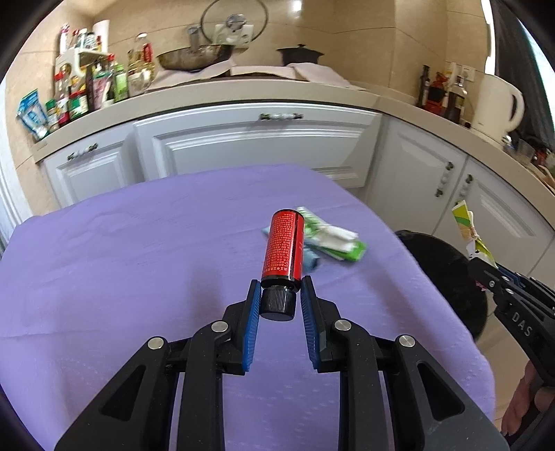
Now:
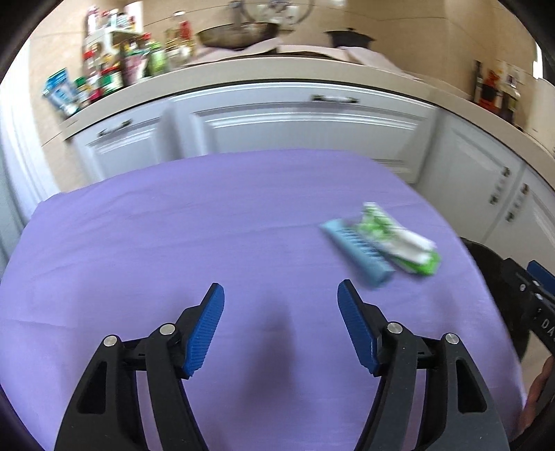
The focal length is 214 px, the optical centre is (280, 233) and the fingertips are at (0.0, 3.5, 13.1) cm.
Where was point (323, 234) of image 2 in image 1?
[265, 236]
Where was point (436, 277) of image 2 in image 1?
[365, 261]
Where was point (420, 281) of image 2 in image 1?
[349, 266]
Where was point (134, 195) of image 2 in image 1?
[107, 216]
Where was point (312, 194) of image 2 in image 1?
[256, 205]
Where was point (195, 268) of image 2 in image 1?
[163, 274]
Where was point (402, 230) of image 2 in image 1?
[327, 226]
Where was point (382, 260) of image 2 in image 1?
[309, 251]
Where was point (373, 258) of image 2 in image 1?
[304, 250]
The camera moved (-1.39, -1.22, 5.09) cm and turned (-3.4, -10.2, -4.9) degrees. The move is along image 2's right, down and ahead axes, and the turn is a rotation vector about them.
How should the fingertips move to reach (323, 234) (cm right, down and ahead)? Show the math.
Match in image 1: (265, 236)
Lens distortion: too large to triangulate
Depth ≈ 20.3 cm
Right of the camera = (x - centre x) * depth / focal length = (323 - 280) * 20.3 / 214 = 4.1 cm
Down from the camera = (y - centre y) * depth / focal length = (234 - 233) * 20.3 / 214 = 0.1 cm
Offset = (right, down, depth) - fingertips = (4.1, 0.1, 20.3) - (0.0, 3.5, 13.1) = (4.1, -3.4, 7.2) cm
Between the fingers? no
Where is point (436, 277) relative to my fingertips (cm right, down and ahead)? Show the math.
Match in image 1: (365, 261)
Lens distortion: too large to triangulate
Depth ≈ 15.9 cm
Right of the camera ≈ 14.8 cm
Down from the camera ≈ 4.2 cm
Offset = (right, down, depth) - fingertips = (14.8, 4.2, 15.9) - (0.0, 3.5, 13.1) = (14.8, 0.7, 2.8) cm
Between the fingers? no
